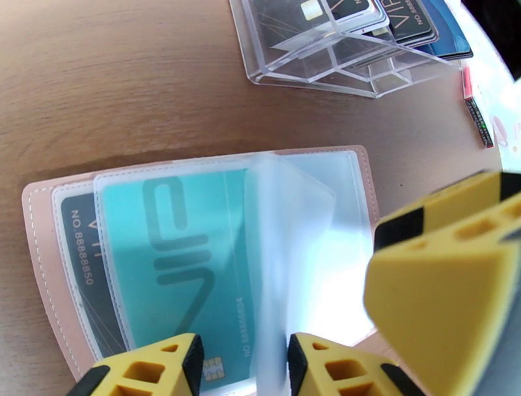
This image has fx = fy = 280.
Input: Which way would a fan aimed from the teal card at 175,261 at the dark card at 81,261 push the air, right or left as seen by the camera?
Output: left
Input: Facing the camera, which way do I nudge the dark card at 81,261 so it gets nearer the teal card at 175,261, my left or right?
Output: left
